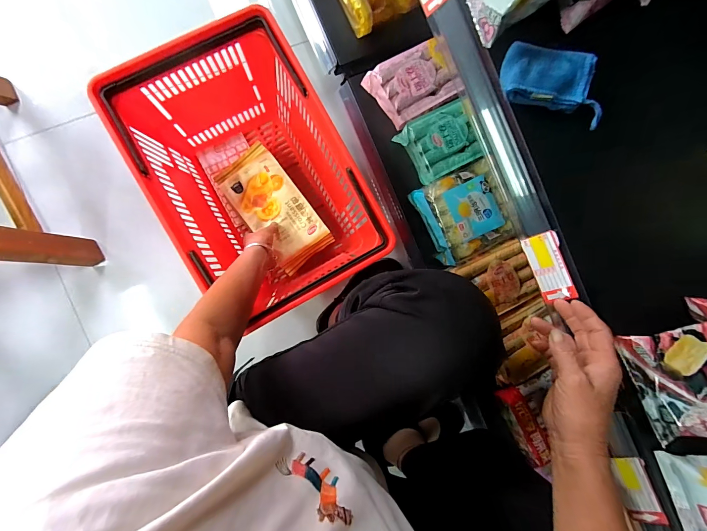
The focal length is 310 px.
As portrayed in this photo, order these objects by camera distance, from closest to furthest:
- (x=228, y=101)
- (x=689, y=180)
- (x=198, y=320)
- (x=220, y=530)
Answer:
(x=220, y=530), (x=198, y=320), (x=689, y=180), (x=228, y=101)

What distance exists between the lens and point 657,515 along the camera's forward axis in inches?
15.76

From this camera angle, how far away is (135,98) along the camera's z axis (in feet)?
1.798

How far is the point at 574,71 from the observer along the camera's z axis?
1.233 feet

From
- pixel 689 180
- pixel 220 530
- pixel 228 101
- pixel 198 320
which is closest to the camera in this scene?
pixel 220 530

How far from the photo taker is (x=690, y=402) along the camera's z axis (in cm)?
36.0

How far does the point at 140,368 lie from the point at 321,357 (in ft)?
0.644

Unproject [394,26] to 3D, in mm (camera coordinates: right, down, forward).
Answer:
(92, -530, 690)

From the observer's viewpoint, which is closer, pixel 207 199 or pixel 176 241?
pixel 176 241

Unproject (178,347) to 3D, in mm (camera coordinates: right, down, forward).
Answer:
(-159, 74, 282)

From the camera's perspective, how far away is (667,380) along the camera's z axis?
371mm

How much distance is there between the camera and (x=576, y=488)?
1.016 feet

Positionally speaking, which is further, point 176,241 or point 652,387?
point 176,241

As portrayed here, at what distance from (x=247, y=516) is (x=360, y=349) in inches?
7.74

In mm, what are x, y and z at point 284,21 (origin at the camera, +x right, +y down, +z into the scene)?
(-174, -621, 790)

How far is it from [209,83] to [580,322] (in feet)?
2.380

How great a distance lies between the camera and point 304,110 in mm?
582

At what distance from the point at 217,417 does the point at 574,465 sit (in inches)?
13.56

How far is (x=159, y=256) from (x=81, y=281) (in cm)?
16.5

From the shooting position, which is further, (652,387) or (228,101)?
(228,101)

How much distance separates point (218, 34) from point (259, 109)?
0.198 metres

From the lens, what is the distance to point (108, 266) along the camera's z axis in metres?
0.750

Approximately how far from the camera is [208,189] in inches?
28.81
